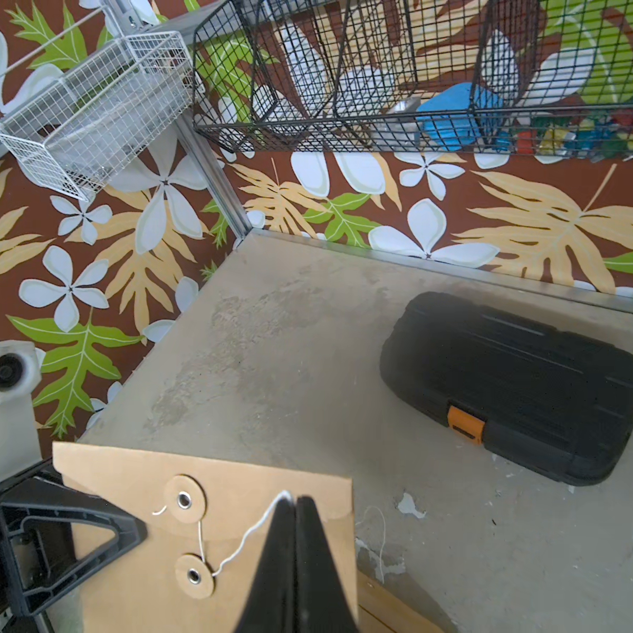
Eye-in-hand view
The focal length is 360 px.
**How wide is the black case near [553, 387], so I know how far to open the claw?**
The estimated width of the black case near [553, 387] is 5.8 inches.

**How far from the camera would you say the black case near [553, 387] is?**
The estimated depth of the black case near [553, 387] from the camera is 14.5 inches.

